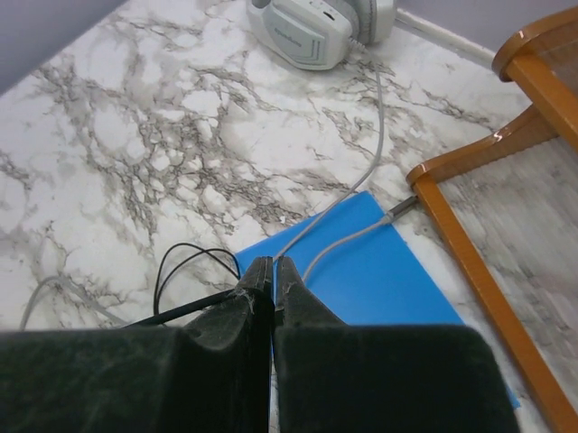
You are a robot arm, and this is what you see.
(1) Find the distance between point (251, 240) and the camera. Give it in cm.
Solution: That's 37.5 centimetres.
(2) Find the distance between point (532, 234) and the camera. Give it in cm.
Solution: That's 33.9 centimetres.
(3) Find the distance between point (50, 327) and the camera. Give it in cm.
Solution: That's 36.6 centimetres.
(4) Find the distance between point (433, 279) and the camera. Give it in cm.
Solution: That's 33.3 centimetres.
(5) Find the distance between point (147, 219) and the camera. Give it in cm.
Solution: That's 40.2 centimetres.
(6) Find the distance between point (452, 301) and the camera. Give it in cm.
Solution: That's 32.3 centimetres.
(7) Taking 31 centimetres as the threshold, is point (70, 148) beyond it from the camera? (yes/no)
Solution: yes
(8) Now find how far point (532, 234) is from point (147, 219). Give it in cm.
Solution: Roughly 40.2 centimetres.
